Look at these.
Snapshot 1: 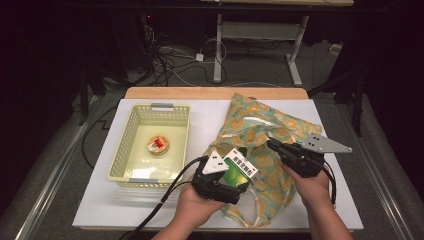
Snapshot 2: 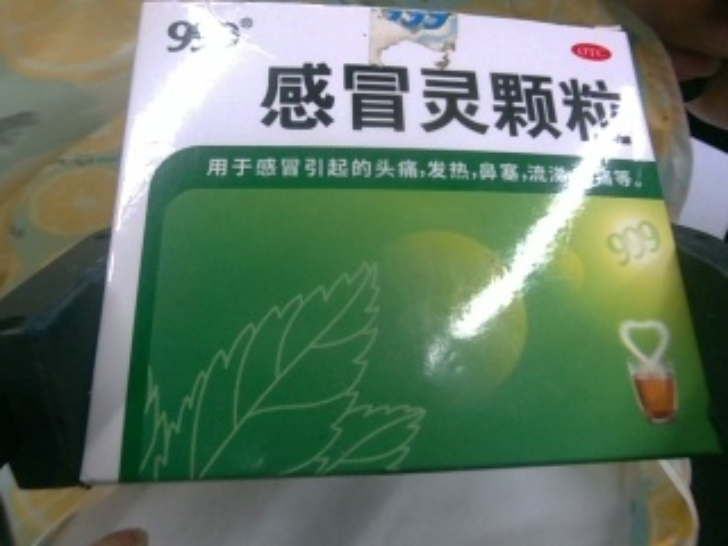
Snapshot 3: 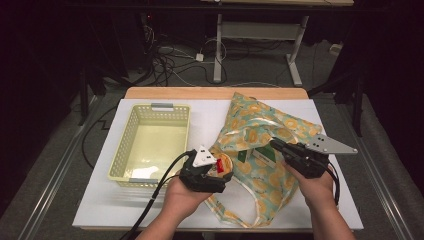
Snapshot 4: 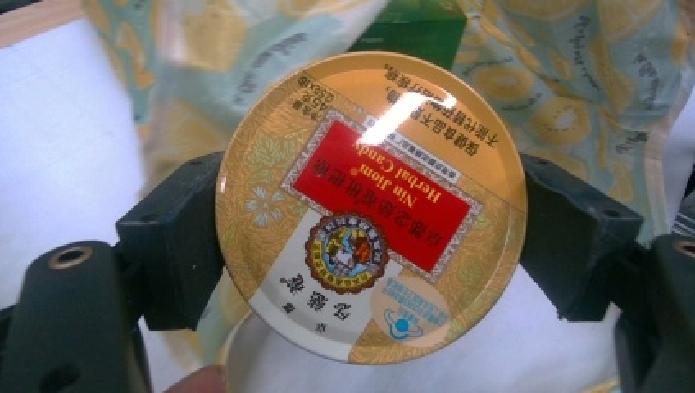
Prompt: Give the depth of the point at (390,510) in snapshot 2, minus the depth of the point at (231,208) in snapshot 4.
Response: 0.114 m

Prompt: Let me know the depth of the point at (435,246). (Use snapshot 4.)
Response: approx. 0.072 m

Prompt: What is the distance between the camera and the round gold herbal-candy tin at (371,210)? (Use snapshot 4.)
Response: approx. 0.072 m

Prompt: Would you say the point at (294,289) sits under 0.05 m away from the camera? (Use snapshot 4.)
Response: no

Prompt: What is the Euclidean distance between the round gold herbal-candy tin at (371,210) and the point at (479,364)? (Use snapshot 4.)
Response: approx. 0.152 m

